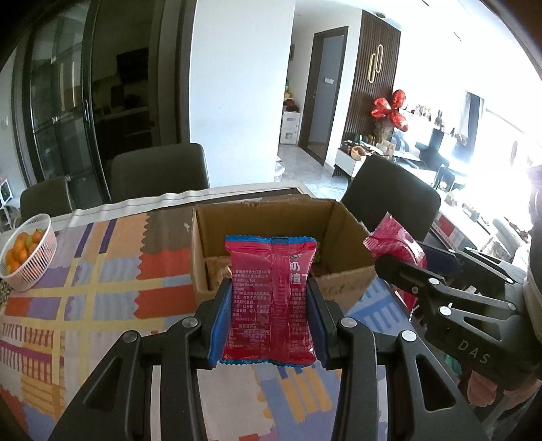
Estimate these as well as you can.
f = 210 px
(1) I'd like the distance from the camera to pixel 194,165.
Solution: 25.8 inches.
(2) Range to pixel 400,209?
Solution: 24.8 inches.
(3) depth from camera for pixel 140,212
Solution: 19.4 inches.
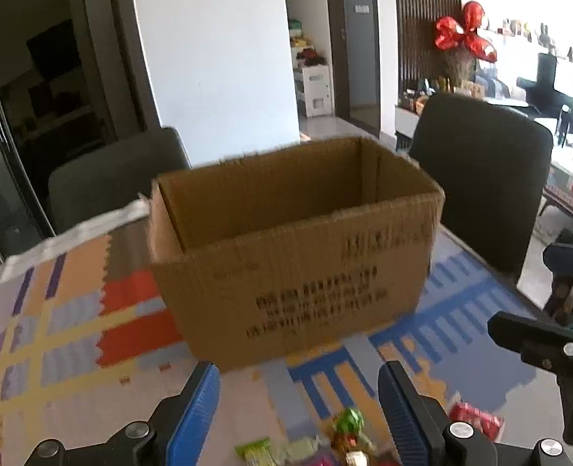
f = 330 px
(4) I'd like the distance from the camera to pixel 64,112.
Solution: 103.2 inches.
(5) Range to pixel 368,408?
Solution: 9.5 inches.
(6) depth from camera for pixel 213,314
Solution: 9.3 inches.
